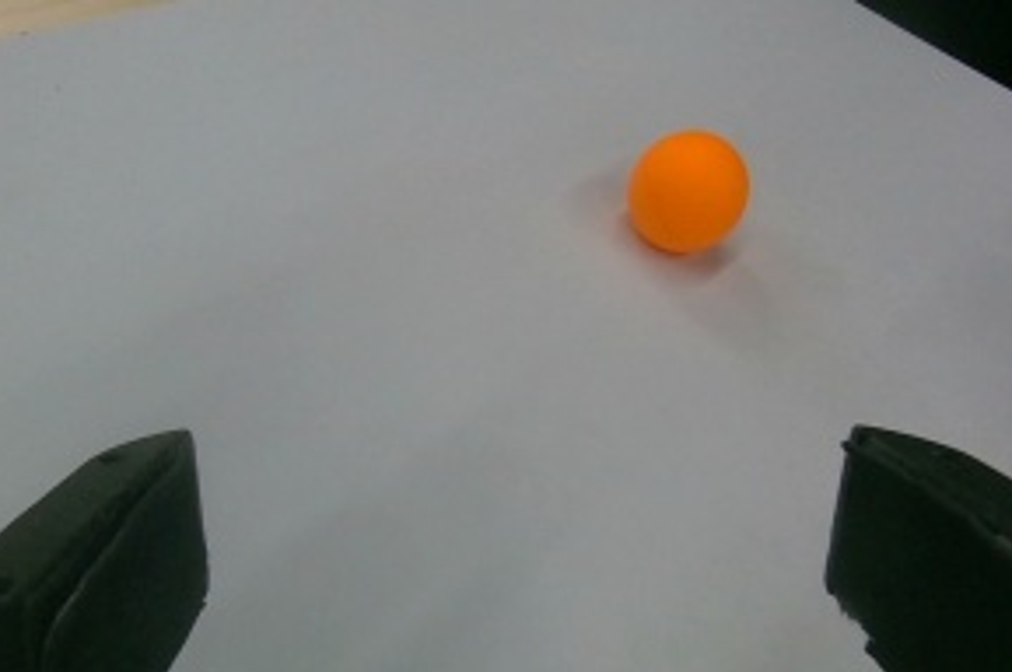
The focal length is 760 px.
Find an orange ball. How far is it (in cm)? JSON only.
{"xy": [691, 176], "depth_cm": 24.4}
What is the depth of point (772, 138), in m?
0.326
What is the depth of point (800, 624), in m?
0.194
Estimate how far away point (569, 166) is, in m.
0.289
